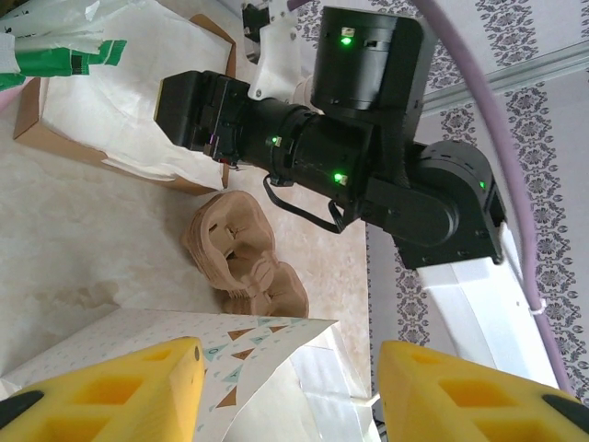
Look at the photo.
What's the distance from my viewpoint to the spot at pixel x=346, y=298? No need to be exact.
Somewhere near 74 cm.
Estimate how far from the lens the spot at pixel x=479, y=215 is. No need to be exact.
20 cm from the camera.
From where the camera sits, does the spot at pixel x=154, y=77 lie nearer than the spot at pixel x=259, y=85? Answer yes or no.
no
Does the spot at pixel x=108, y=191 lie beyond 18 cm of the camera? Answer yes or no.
yes
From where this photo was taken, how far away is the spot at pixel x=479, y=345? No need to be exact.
The depth is 25 cm.
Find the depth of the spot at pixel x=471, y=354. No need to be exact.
It's 26 cm away.
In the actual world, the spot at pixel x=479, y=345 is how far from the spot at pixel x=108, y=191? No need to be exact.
Around 37 cm, point to point.
